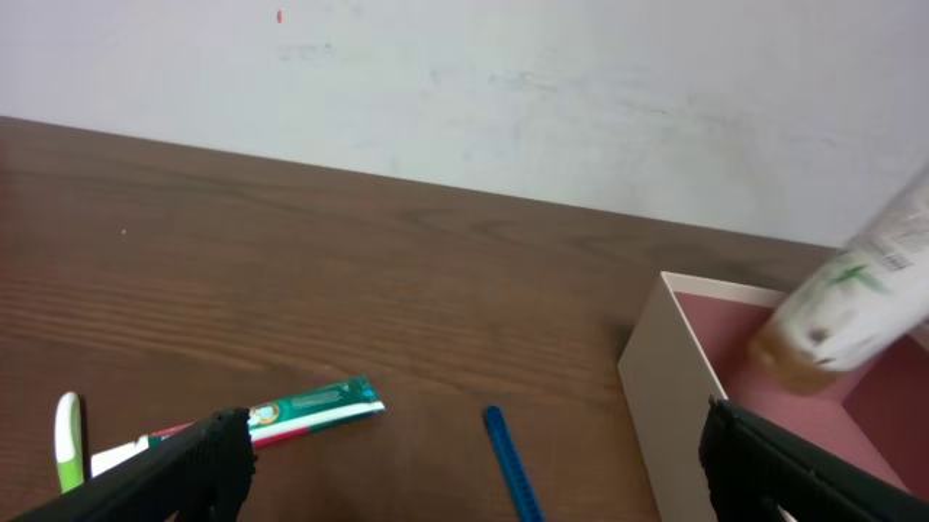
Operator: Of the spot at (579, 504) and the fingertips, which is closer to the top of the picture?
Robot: the fingertips
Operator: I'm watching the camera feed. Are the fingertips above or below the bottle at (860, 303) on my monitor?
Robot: below
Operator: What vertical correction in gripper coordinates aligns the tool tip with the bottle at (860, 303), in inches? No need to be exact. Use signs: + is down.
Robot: 2
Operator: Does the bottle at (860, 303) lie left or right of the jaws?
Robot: right
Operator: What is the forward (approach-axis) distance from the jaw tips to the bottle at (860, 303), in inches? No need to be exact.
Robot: 6
